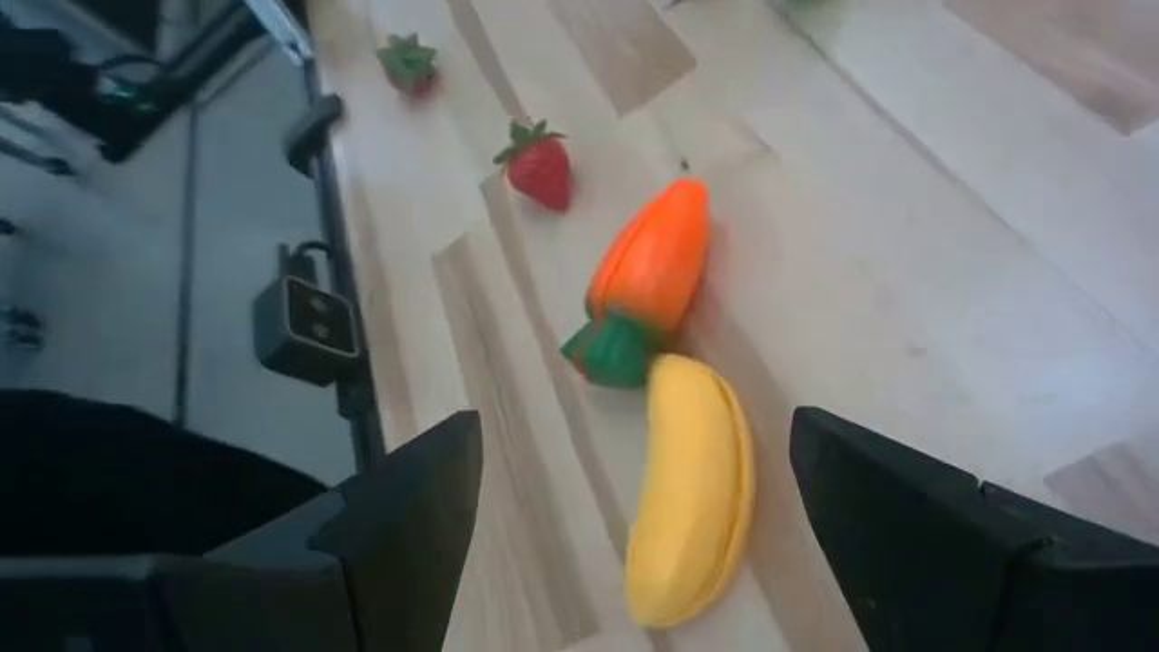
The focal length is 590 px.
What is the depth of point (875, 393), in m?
0.201
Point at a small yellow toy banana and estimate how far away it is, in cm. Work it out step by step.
Location: (690, 527)
Edges: (644, 488), (752, 502)
Size in pixels = √((752 − 644)² + (502 − 488)²) = 109 px
Physical size ≈ 3.5 cm
Depth = focal length × physical size / size in pixels = 590 × 3.5 / 109 = 18.9 cm
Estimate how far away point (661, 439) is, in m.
0.202
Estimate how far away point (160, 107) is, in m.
0.604
